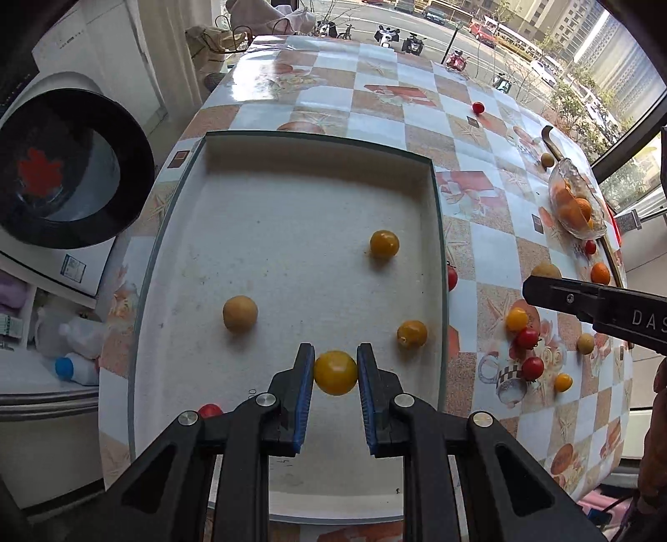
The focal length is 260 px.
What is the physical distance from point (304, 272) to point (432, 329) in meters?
0.103

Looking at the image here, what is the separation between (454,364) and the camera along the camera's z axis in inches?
7.39

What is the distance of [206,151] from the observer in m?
0.192

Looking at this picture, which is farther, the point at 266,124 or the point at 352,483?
the point at 266,124

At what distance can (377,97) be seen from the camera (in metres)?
0.271

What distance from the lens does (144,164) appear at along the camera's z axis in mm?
371

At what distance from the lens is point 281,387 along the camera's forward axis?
3.33 inches

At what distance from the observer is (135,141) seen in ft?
1.038

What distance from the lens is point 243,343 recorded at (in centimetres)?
17.0

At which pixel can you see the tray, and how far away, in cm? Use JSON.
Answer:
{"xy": [434, 200], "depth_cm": 19.3}

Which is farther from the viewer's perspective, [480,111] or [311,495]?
[480,111]

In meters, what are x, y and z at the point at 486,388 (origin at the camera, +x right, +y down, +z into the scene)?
(0.132, 0.091, 0.185)

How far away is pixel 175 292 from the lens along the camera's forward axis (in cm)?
17.5

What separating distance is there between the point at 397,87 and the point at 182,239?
34.6 cm

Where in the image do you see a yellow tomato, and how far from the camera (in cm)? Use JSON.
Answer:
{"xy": [336, 372], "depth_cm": 10.6}

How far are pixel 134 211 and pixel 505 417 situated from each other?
76.7 centimetres

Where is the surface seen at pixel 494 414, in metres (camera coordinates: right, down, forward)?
(0.143, 0.117, 0.178)

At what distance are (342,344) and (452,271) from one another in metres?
0.104

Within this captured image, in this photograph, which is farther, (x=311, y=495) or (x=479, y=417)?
(x=311, y=495)
